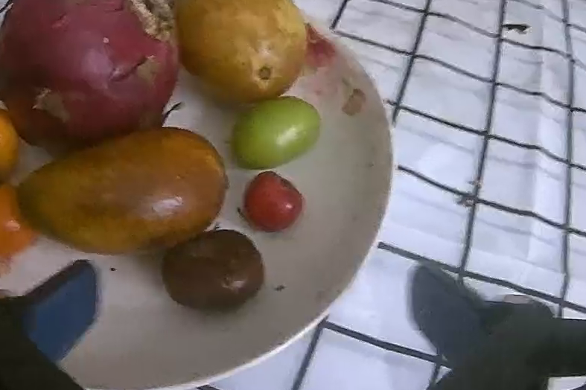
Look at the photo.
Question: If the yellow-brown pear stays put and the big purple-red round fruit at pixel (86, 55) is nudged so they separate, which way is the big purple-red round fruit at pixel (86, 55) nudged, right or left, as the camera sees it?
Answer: Left

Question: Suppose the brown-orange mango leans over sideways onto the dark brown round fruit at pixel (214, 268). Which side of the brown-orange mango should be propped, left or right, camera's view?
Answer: Right

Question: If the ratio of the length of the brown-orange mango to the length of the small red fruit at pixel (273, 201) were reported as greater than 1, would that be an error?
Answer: No

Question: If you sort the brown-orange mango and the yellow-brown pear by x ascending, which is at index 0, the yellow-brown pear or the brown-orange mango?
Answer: The brown-orange mango

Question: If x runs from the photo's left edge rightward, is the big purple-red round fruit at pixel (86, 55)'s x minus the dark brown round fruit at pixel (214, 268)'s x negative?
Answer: Yes

